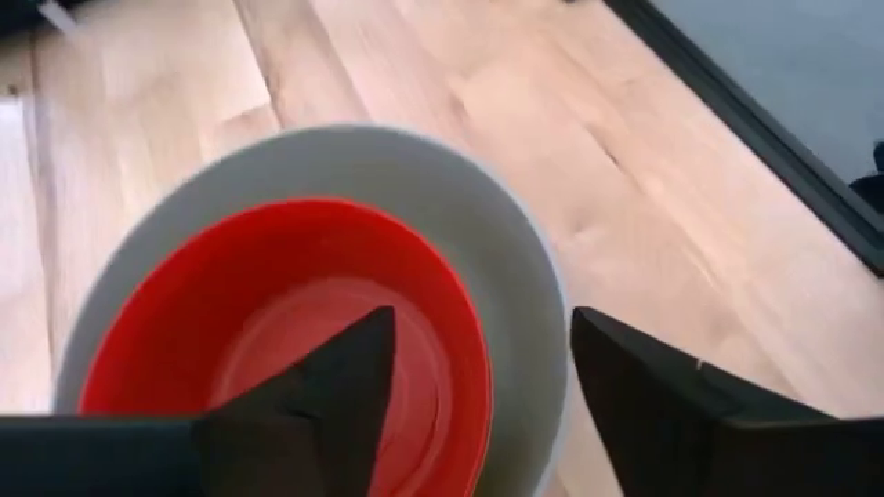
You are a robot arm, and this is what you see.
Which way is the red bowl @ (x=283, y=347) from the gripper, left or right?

left

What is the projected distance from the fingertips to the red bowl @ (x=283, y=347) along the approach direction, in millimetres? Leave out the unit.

44

